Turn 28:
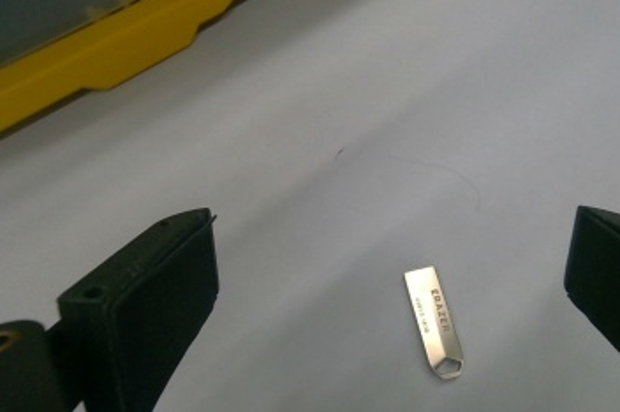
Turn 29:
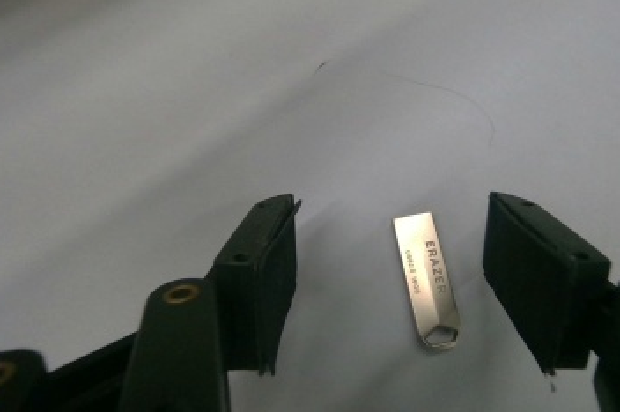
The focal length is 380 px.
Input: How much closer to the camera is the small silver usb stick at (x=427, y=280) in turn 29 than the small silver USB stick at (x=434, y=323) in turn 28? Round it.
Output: 0.03 m
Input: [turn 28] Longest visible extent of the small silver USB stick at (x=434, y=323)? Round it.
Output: 0.04 m
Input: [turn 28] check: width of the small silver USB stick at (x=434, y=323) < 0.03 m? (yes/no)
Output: yes
